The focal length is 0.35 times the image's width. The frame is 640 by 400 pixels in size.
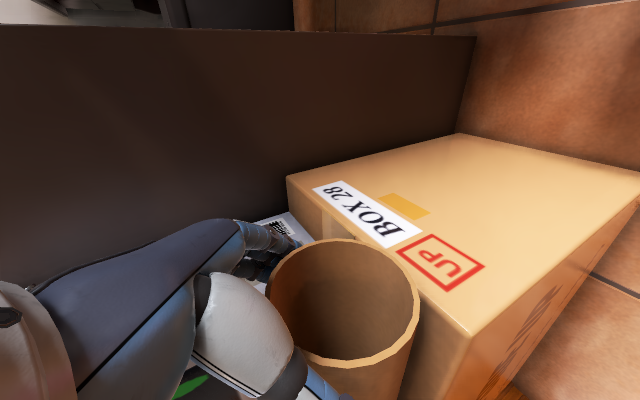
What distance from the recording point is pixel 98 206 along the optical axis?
0.222m

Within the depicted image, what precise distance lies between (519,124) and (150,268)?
0.472 metres

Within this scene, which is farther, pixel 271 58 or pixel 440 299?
pixel 271 58

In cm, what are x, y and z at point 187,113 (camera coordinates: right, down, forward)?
(-12.4, -8.1, 22.6)

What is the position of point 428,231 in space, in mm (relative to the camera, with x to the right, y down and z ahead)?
(86, 25, 191)

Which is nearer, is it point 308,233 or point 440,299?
point 440,299

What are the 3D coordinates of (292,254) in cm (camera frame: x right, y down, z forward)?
(-1.8, 3.6, 15.8)

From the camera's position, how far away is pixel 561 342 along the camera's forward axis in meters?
0.391

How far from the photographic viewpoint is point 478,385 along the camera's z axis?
0.221 metres

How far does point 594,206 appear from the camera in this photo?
0.705 feet

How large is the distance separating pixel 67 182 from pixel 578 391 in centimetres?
73.1

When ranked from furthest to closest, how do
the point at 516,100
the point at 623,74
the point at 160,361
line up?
the point at 516,100 → the point at 623,74 → the point at 160,361

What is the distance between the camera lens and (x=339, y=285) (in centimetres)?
19.1

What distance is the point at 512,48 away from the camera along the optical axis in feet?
1.127

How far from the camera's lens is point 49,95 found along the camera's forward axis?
179 mm

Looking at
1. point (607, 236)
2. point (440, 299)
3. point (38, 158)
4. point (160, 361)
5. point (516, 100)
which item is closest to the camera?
point (160, 361)

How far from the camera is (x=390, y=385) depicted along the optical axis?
120 mm

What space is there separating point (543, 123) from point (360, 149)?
0.837ft

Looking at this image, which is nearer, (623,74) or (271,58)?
(271,58)

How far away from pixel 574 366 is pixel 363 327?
43.8cm

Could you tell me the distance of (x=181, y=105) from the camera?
0.222 meters

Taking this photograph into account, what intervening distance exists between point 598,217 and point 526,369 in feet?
1.396

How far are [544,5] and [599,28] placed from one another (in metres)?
0.070
